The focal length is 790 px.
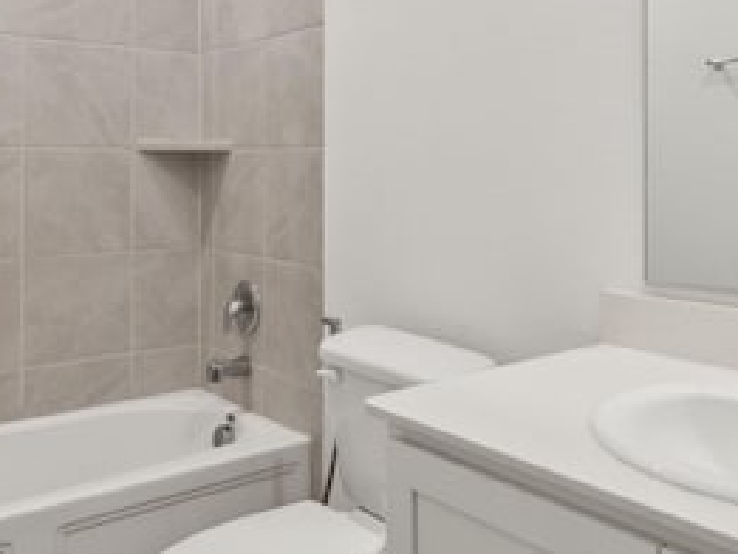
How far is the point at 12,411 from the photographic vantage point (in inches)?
99.0

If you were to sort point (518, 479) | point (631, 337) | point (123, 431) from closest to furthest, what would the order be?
point (518, 479), point (631, 337), point (123, 431)

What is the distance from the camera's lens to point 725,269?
1268 millimetres

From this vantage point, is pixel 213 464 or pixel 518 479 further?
pixel 213 464

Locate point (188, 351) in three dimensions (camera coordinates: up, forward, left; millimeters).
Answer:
(-235, 2819, 608)

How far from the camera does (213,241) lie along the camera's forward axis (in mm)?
2736

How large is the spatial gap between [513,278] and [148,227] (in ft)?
4.80

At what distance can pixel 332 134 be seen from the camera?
2.12m

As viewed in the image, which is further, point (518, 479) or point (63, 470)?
point (63, 470)

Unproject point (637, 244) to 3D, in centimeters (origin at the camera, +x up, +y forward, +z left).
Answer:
(6, 138, -48)

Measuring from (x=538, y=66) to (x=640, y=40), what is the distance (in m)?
0.23

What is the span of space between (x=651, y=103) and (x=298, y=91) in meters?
1.17

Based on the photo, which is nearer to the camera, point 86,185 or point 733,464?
point 733,464

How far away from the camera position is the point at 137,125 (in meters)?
2.61

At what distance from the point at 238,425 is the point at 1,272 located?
0.84 meters

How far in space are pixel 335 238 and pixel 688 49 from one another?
112cm

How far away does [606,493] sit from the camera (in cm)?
83

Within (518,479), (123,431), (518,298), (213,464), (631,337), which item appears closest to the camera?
(518,479)

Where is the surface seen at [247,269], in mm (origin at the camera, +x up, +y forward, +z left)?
(38, 2552, 376)

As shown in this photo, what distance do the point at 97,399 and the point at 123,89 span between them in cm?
100

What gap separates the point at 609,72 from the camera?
4.53 ft

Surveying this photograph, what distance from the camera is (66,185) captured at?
8.22 ft

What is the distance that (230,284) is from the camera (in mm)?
2650
